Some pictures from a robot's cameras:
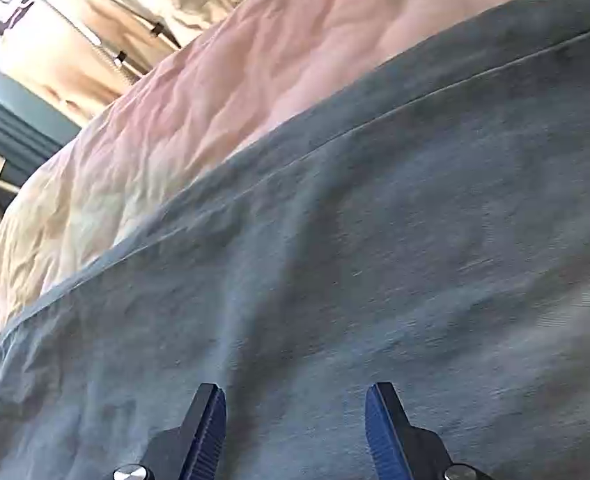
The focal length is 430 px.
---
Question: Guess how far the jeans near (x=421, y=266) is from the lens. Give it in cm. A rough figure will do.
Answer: Approximately 17 centimeters.

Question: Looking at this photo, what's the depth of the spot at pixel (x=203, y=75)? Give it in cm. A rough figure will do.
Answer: Approximately 40 centimeters.

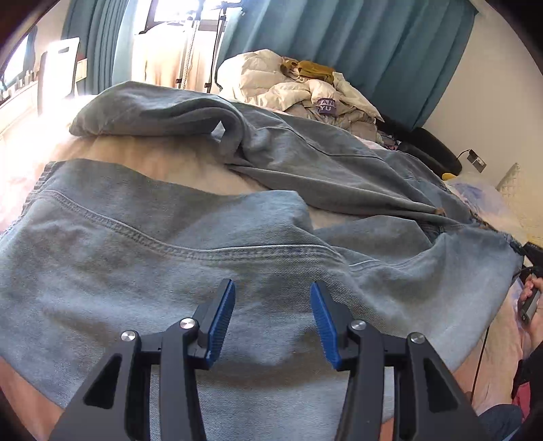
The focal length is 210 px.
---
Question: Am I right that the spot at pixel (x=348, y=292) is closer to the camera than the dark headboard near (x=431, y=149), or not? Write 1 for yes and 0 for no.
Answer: 1

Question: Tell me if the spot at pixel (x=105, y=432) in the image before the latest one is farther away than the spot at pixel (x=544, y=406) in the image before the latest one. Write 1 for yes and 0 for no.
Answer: 1

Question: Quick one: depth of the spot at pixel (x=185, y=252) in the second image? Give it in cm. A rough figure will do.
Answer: Approximately 17 centimeters.

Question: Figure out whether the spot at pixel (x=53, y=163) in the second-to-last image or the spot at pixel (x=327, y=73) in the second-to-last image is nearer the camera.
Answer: The spot at pixel (x=327, y=73) in the second-to-last image.

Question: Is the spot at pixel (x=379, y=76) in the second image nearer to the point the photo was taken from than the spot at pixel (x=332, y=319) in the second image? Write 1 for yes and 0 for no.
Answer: 0

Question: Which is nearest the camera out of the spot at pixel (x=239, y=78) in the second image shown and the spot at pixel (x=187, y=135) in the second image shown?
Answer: The spot at pixel (x=187, y=135) in the second image shown.

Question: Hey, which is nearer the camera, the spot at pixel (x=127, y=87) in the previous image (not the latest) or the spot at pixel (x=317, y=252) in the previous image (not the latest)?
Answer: The spot at pixel (x=317, y=252) in the previous image (not the latest).

